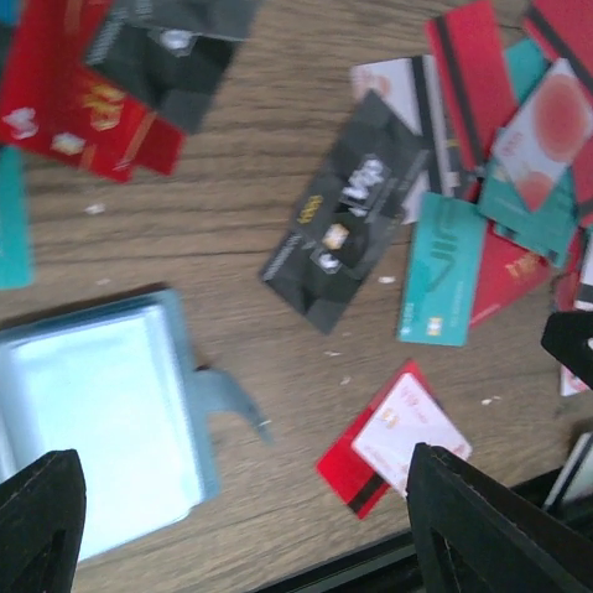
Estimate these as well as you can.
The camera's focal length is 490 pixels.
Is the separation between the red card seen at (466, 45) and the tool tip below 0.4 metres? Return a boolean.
True
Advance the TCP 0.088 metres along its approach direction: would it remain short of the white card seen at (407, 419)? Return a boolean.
True
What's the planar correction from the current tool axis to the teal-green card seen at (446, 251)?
Shift 11.8 centimetres to the right and 2.2 centimetres down.
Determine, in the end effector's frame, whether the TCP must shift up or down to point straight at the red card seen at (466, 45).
To aim directly at the red card seen at (466, 45), the end effector must shift, in its own frame, up.
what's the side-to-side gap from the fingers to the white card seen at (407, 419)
Approximately 9.7 centimetres to the right.
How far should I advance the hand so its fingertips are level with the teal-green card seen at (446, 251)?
Around 19.7 centimetres to go.
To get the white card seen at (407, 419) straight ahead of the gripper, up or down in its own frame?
To aim directly at the white card seen at (407, 419), the end effector must shift, in its own frame, down.
